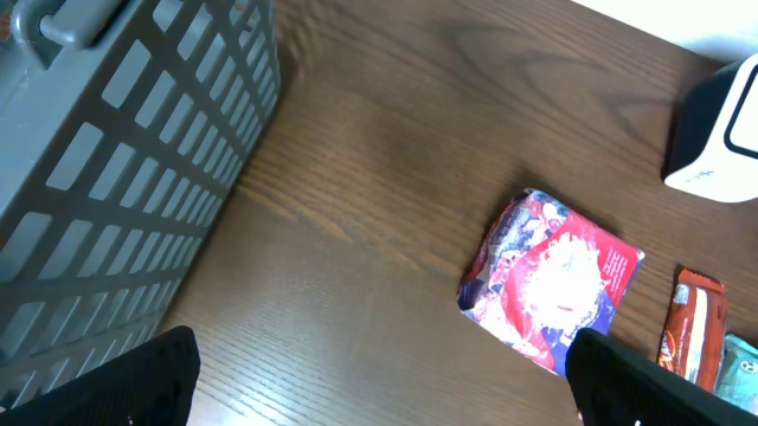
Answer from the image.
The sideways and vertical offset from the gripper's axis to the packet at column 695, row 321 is 30.5 centimeters right and 18.4 centimeters down.
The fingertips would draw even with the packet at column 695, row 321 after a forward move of 21.6 centimeters.
